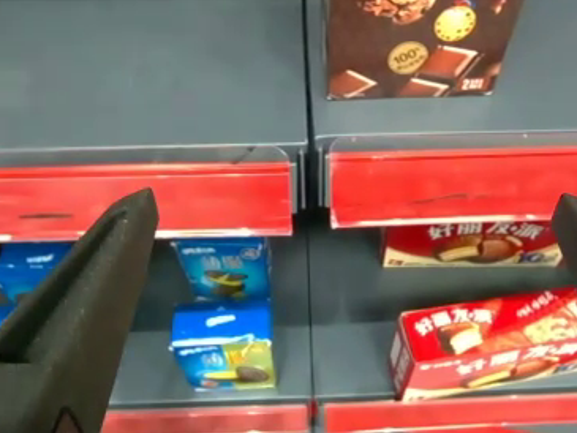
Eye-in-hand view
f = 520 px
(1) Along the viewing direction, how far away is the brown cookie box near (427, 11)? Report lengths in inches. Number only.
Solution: 9.2
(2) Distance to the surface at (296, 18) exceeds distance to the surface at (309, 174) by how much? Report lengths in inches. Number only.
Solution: 2.4
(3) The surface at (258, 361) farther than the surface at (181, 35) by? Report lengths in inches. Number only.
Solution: 8.5
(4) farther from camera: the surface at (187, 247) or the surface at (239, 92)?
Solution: surface at (187, 247)
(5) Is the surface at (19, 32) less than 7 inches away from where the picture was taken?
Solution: no
